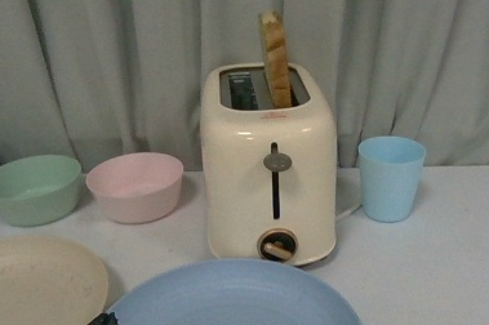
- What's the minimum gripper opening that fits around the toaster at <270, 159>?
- roughly 13 cm
